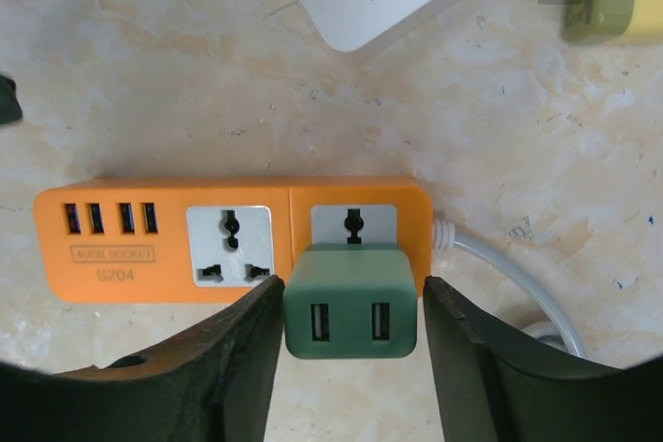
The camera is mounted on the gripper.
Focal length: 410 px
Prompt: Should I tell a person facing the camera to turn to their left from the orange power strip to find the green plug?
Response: Yes

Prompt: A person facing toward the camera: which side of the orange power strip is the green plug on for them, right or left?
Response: Left

